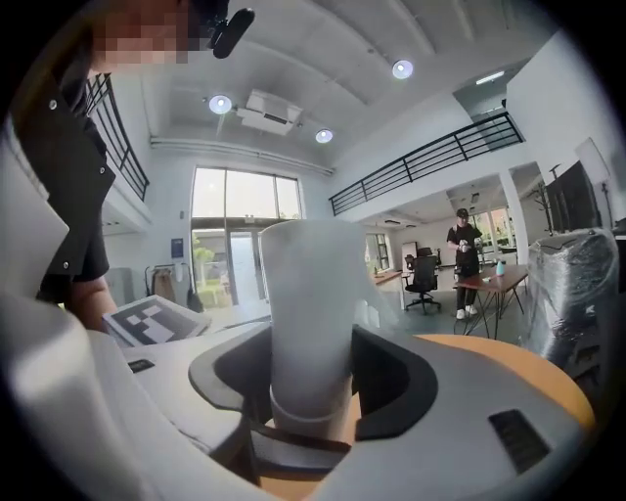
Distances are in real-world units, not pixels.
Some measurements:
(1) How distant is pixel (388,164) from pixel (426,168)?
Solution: around 4.3 feet
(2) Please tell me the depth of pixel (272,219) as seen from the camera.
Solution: around 18.1 feet
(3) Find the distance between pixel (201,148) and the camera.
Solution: around 11.9 feet
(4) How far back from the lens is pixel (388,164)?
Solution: around 14.3 feet
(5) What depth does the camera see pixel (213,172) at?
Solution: around 14.1 feet
